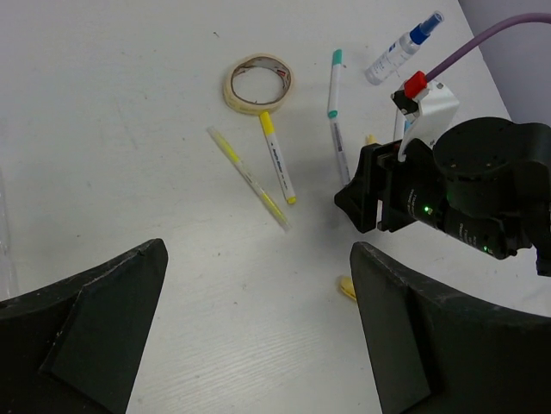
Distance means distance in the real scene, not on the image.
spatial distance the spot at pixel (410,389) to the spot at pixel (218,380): 29.1 cm
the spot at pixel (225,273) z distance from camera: 36.7 cm
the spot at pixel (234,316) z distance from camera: 35.9 cm
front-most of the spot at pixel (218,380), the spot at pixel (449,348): the spot at pixel (449,348)
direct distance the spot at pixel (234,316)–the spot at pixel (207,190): 14.1 cm
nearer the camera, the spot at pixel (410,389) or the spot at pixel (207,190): the spot at pixel (410,389)
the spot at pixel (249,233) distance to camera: 39.0 cm
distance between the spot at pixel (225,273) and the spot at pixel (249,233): 5.4 cm
